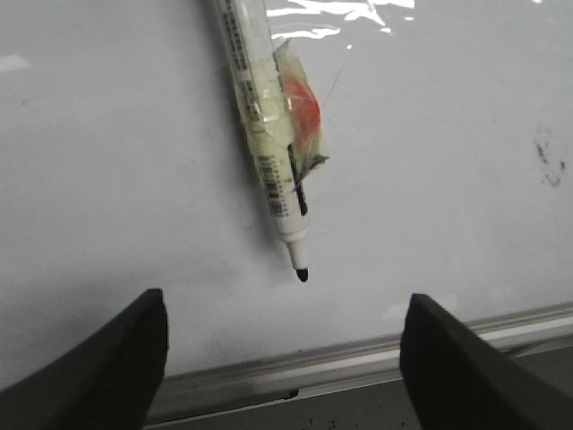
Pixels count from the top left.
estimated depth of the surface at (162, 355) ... 108 mm
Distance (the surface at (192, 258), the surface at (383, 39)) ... 115 mm
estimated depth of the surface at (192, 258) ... 187 mm
